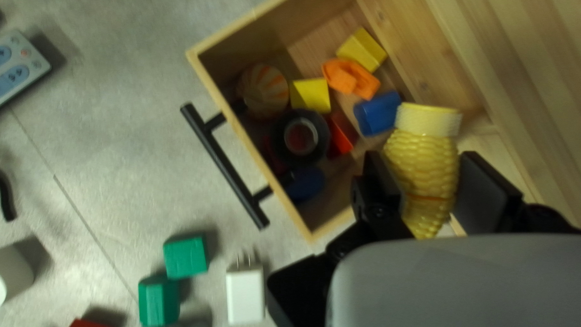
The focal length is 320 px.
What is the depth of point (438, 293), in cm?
6.8
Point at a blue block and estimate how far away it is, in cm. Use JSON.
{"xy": [378, 113], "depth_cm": 32.9}
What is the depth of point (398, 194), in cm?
12.1
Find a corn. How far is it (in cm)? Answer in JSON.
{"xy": [424, 161], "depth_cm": 14.3}
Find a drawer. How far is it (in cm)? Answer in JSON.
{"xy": [242, 136], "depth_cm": 22.3}
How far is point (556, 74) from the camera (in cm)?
23.9
